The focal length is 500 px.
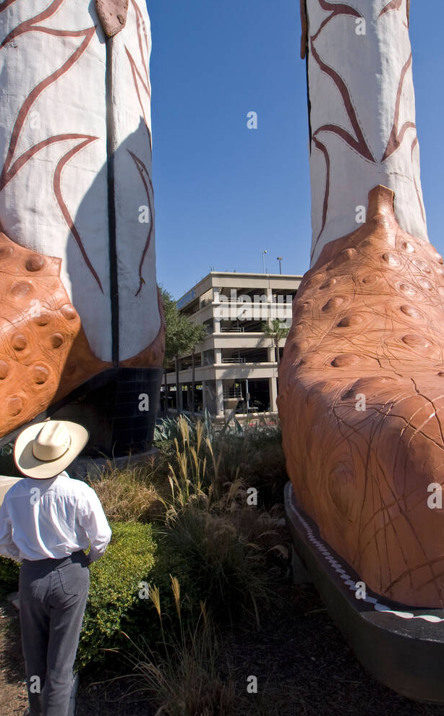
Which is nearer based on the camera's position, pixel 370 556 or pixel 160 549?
pixel 370 556

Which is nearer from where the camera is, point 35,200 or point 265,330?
point 35,200

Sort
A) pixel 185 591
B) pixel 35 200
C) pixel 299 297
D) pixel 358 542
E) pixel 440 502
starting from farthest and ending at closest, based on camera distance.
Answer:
pixel 35 200 → pixel 299 297 → pixel 185 591 → pixel 358 542 → pixel 440 502

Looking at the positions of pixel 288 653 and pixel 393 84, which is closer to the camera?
pixel 288 653

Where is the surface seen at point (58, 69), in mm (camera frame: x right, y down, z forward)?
(-1697, -3016, 5231)

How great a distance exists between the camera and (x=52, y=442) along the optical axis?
2.26 metres

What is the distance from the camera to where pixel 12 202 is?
506cm

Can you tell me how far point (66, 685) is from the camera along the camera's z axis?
2173mm

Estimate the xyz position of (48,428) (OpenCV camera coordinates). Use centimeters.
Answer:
(-79, 32, 233)

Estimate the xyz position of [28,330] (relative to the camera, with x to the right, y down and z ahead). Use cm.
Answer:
(-168, -25, 447)

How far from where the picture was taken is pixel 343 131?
15.0 ft

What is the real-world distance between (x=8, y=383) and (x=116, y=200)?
2421mm

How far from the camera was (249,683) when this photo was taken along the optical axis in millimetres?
2422

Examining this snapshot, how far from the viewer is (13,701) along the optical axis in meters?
2.60

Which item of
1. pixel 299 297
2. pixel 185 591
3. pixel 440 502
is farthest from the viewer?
pixel 299 297

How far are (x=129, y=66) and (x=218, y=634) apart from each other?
5.86 m

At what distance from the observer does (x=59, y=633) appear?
221 centimetres

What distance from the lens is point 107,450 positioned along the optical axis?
5622 mm

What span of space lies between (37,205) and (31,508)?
3.71m

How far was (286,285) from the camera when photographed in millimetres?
35811

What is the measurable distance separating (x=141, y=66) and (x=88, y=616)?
602 centimetres

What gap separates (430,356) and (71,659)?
7.48ft

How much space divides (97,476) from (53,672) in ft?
9.54
